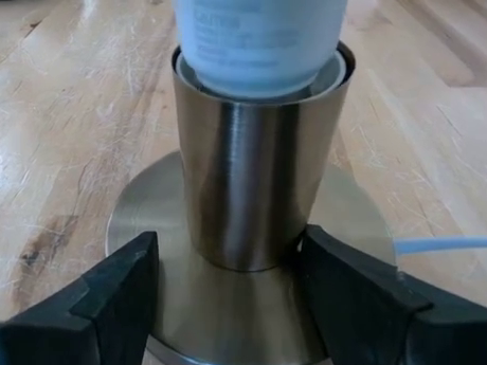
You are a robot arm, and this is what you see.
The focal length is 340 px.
gripper aim correction toward the steel socket at (258, 168): 0.00 m right and 0.03 m up.
